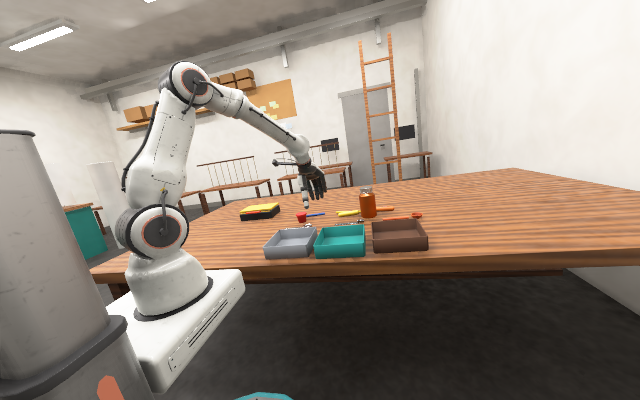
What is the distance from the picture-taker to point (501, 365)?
3.765 feet

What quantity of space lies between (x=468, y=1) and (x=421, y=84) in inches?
89.10

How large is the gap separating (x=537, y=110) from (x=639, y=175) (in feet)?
2.94

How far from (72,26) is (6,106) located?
2.87m

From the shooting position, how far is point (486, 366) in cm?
115.4

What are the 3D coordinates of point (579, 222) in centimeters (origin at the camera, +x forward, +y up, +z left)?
(85.8, -8.5, -98.3)

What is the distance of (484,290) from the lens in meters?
1.67

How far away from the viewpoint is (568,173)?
1.64 metres

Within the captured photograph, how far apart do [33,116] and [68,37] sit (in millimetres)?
2418

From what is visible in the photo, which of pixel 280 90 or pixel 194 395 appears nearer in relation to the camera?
pixel 194 395

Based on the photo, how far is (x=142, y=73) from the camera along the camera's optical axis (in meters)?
5.83

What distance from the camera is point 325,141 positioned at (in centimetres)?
517.7

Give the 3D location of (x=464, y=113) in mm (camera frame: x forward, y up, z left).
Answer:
(3207, 1226, -2048)

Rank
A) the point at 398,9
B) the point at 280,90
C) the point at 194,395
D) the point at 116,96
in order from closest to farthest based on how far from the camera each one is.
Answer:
the point at 194,395 < the point at 398,9 < the point at 280,90 < the point at 116,96

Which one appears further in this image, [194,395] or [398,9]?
[398,9]

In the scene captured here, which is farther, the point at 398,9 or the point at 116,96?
the point at 116,96

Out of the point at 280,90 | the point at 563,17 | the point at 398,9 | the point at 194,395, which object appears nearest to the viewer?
the point at 194,395

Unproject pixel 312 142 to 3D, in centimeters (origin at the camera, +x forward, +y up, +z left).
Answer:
(575.5, 146.2, 19.1)

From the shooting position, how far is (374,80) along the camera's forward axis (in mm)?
5136

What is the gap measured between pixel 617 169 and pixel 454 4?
123.12 inches

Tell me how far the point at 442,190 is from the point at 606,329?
1.11m

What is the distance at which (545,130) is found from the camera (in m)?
1.81

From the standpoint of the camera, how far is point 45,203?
284 millimetres
